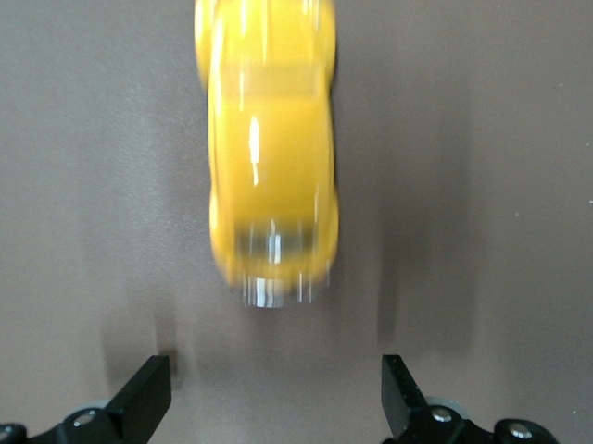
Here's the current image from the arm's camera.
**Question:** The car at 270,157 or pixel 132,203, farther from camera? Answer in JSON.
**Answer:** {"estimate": "pixel 132,203"}

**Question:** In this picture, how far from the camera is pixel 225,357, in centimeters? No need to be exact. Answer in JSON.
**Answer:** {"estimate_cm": 15}

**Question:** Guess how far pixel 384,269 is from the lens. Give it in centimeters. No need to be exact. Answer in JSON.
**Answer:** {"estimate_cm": 15}

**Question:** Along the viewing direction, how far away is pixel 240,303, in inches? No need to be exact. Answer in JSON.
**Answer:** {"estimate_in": 6}

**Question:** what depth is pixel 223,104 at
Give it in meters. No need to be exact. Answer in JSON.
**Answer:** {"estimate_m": 0.11}

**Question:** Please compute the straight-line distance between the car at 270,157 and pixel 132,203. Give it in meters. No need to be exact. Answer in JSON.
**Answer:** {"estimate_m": 0.06}

